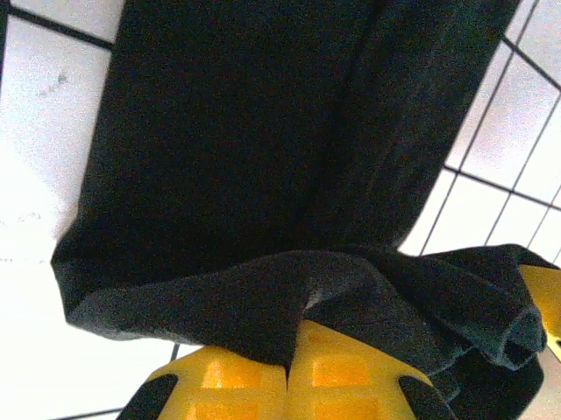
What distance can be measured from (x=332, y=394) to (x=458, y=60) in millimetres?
248

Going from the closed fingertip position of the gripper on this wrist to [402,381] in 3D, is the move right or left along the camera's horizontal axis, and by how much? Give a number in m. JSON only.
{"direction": "right", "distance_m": 0.021}

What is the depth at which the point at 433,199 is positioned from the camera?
0.929ft

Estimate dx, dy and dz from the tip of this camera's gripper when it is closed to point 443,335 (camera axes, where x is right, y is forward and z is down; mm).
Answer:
(59, 33, 11)

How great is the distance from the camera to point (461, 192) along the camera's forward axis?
299mm

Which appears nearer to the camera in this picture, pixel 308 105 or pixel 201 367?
pixel 201 367

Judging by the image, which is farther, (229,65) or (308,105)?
(308,105)

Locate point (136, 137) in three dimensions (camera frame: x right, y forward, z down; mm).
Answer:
(-64, 155, -33)

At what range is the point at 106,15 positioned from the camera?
0.136 meters

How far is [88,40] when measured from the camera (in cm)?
13.6

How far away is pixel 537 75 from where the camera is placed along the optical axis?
0.948 feet

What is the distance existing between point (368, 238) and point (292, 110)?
0.118 meters

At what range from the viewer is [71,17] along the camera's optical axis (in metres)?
0.131

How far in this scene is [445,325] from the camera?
125 mm

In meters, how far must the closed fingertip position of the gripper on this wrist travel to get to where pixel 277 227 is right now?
0.120

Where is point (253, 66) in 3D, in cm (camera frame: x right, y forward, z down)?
(-1.2, 16.9, -7.1)

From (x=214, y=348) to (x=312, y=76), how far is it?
0.155 metres

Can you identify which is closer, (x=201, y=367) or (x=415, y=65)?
(x=201, y=367)

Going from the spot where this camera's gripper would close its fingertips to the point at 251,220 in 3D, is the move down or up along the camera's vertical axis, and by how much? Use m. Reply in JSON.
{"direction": "up", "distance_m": 0.030}

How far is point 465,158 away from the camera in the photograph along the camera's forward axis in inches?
11.17

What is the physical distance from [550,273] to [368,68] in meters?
0.140

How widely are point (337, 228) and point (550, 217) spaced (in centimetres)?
33.1

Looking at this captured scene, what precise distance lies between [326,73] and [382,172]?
8.3 cm

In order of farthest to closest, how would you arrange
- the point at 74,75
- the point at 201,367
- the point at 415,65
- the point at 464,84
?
the point at 464,84 > the point at 415,65 > the point at 74,75 > the point at 201,367

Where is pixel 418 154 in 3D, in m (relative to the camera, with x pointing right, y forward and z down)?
(0.100, 0.248, -0.042)

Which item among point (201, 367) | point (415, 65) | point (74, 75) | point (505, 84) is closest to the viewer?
point (201, 367)

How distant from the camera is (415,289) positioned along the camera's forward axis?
0.431ft
